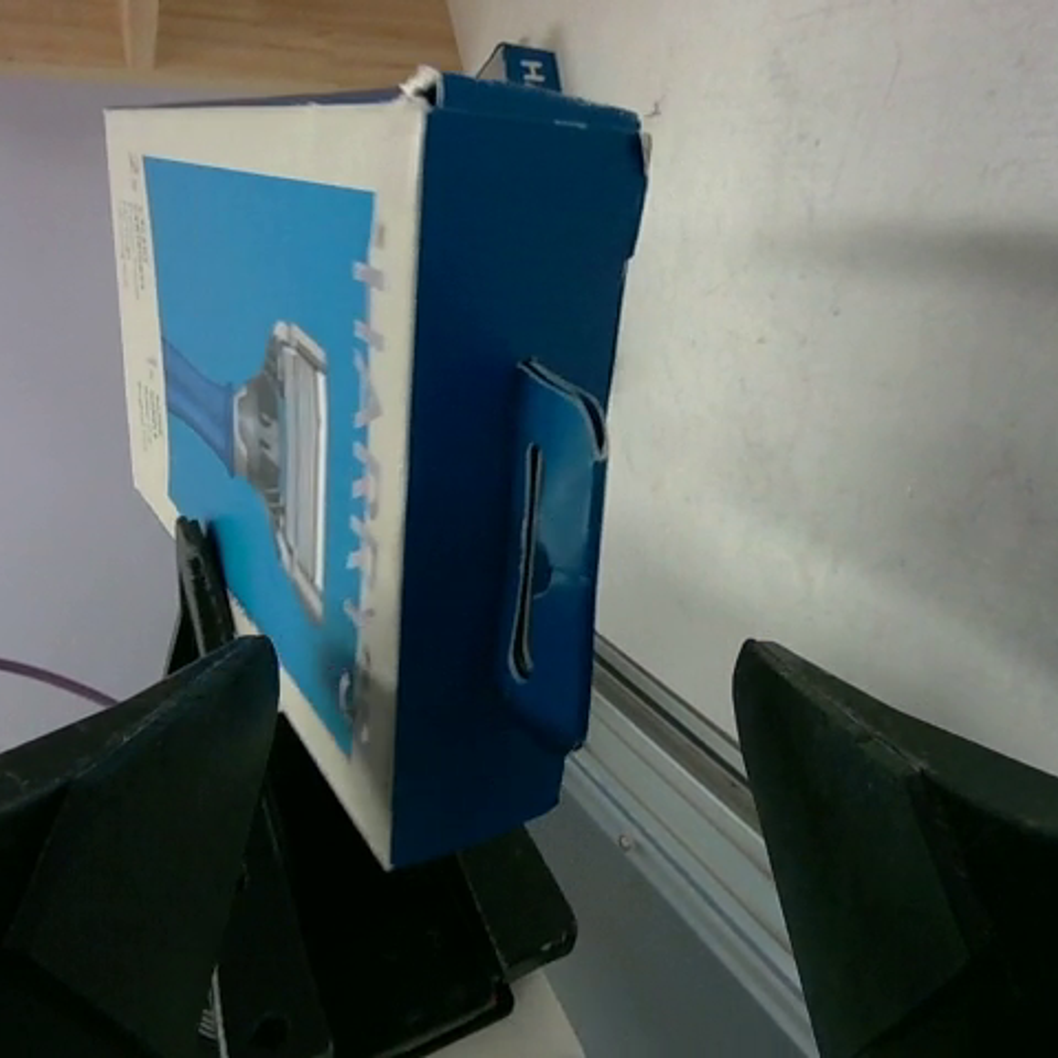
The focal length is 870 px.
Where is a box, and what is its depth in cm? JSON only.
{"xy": [371, 285], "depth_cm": 11.3}
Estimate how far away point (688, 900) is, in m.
0.477
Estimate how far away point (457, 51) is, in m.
0.587
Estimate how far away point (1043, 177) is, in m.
0.256
